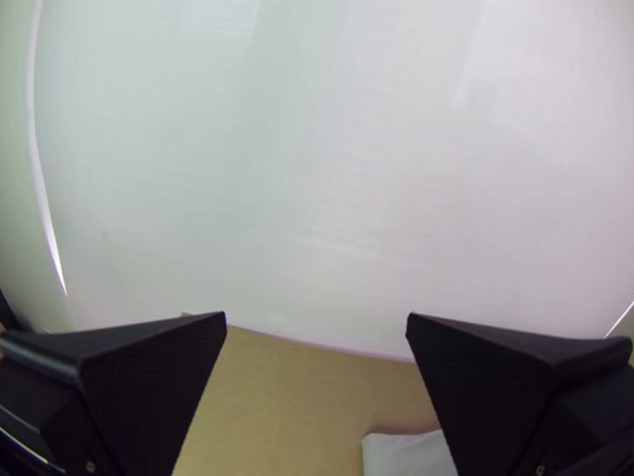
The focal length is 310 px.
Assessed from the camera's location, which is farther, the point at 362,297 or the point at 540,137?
the point at 362,297

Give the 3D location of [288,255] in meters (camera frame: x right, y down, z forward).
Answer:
(-0.050, 0.030, 0.536)

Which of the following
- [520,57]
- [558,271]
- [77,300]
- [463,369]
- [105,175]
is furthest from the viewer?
[77,300]

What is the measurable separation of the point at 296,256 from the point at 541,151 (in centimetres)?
48.5

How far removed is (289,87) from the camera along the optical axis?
386mm

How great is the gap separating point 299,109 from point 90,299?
710mm

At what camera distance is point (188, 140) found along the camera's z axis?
42.6 cm

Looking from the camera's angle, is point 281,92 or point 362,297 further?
point 362,297

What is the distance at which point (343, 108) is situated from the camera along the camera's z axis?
0.401m

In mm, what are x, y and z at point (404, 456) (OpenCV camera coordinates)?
(172, 428, 466)

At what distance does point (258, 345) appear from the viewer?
61.7 cm

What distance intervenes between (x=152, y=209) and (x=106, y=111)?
0.201m

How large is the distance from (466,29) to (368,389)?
27.14 inches

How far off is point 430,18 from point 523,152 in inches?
10.51

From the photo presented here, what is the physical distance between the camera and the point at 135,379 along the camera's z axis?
51 mm

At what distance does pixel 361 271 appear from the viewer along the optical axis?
1.808 ft

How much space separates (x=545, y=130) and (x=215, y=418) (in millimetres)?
770

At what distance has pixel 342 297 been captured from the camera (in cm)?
58.7

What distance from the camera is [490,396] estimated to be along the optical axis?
5.5 cm

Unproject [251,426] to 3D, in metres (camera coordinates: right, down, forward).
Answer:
(-0.118, 0.337, 0.462)

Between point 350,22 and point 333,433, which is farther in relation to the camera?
point 333,433

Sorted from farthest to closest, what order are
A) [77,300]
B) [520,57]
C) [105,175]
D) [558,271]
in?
[77,300], [558,271], [105,175], [520,57]

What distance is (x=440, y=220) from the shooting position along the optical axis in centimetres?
49.3
